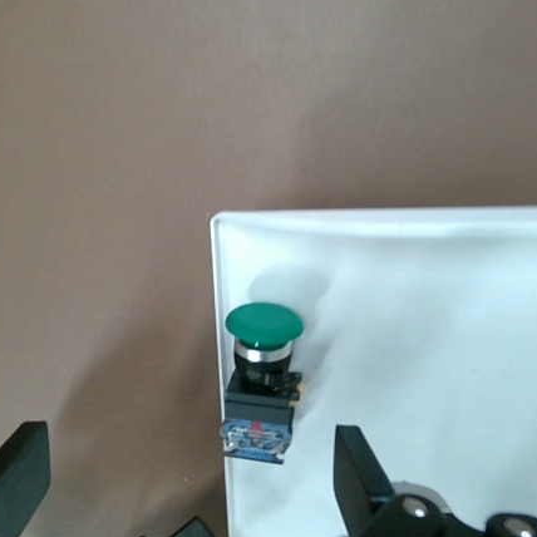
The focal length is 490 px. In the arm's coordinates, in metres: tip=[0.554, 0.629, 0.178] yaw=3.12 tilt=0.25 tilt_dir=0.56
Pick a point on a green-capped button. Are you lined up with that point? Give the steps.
Green-capped button: at (265, 326)
Where the gripper would land: (236, 346)
Offset right in the picture: about 0.013 m
Offset up in the picture: about 0.008 m
Picture right, in the arm's axes = (cos(yaw), sin(yaw)) = (cos(3.12), sin(3.12)) = (-1.000, 0.022)
Picture up, in the arm's axes = (-sin(yaw), cos(yaw)) = (-0.022, -1.000)
Move = offset right * picture right + offset up * picture up = 0.013 * (-1.000, 0.022) + 0.008 * (-0.022, -1.000) = (-0.013, -0.008) m
Target = tip + move = (0.554, 0.629) + (-0.013, -0.008) = (0.541, 0.621) m
Distance to move = sqrt((-0.013)^2 + (-0.008)^2) = 0.015 m
Lined up (within 0.02 m)? 0.015 < 0.02, so yes
